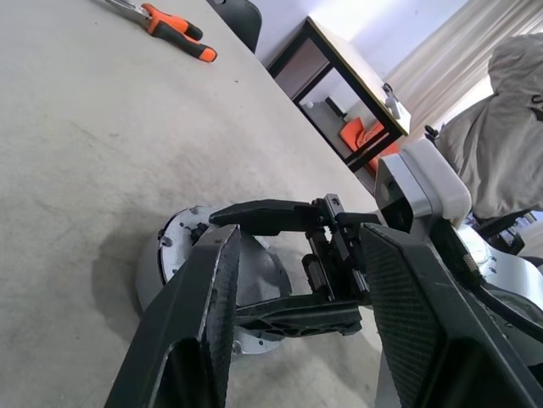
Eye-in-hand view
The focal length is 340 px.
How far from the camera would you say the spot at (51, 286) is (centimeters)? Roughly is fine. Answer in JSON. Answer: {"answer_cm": 15}
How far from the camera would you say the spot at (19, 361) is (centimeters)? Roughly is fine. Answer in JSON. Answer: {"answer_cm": 13}
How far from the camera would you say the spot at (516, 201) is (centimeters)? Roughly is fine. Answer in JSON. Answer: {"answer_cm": 95}
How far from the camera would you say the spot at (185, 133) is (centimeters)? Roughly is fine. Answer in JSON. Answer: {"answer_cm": 29}
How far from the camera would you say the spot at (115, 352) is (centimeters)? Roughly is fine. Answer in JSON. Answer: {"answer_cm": 15}
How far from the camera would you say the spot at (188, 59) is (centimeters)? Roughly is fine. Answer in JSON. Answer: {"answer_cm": 38}
